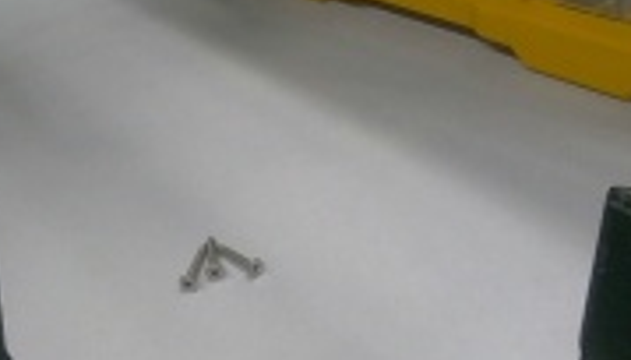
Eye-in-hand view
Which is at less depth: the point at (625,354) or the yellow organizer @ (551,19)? The point at (625,354).
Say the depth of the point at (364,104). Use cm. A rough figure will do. 36 centimeters.
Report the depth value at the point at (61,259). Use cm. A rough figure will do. 30 centimeters.
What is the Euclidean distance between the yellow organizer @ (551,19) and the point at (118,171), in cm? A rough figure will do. 20 centimeters.
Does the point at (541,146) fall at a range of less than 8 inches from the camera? No.
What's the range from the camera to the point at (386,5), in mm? 433 millimeters.
